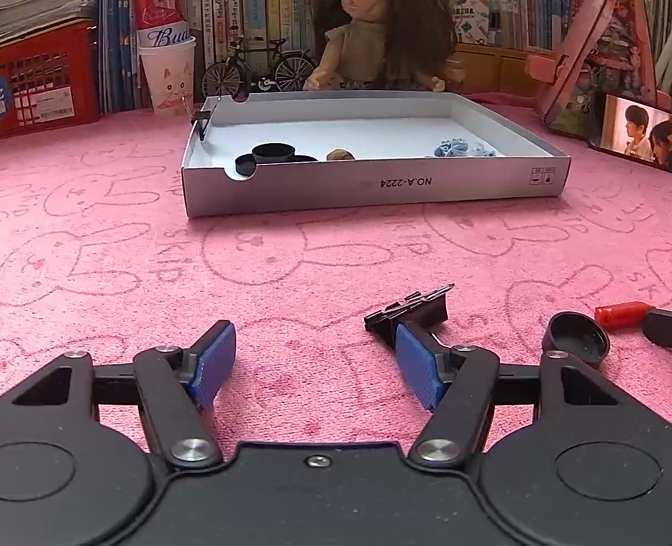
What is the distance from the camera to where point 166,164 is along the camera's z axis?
0.341 metres

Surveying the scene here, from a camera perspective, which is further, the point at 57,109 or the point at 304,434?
the point at 57,109

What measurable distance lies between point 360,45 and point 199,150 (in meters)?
0.287

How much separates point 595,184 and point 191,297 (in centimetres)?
37.3

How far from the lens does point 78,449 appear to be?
0.054 m

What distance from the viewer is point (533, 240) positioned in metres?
0.259

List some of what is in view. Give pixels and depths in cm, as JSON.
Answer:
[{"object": "black round cap", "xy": [576, 337], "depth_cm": 17.7}, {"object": "red basket", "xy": [24, 82], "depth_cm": 42.4}, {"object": "white box", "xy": [377, 188], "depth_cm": 27.6}, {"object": "doll", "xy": [377, 20], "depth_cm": 45.5}, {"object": "red crayon", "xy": [624, 315], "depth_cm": 18.2}, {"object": "black binder clip", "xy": [411, 309], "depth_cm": 18.0}]

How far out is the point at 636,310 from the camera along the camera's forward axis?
18.2 centimetres

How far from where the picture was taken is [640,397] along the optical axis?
15.0cm

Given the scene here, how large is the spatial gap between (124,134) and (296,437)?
1.387 ft

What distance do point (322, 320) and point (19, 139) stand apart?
540 millimetres

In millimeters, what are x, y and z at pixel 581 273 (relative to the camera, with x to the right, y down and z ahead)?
(153, 4, 229)

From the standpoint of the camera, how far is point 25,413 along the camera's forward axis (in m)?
0.059

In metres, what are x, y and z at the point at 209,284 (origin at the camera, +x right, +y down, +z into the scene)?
(-0.065, 0.007, 0.210)

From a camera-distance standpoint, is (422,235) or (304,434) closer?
(304,434)

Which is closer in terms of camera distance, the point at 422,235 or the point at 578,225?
the point at 422,235

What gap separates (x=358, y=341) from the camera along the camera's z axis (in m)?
0.183

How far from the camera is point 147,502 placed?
0.049 meters
